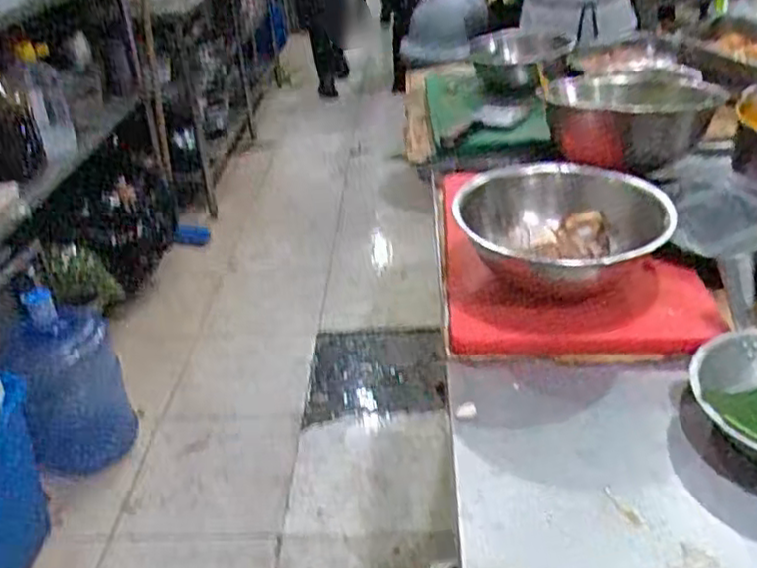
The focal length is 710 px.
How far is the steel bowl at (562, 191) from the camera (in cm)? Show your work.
Endpoints: (453, 217), (677, 217)
Real size ≈ 27.6 cm
Size in the image = 677 - 453 = 224 px
Distance from the camera = focal length · real size / size in the image = 710 · 27.6 / 224 = 87.5 cm
